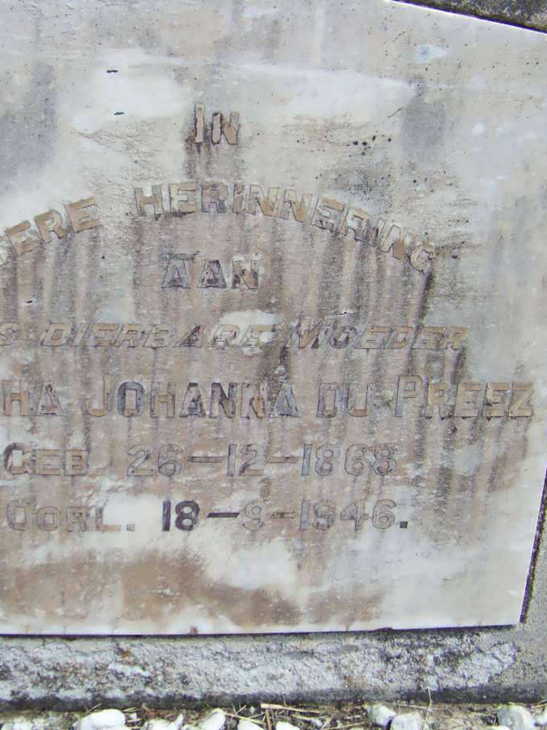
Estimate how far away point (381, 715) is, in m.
0.92
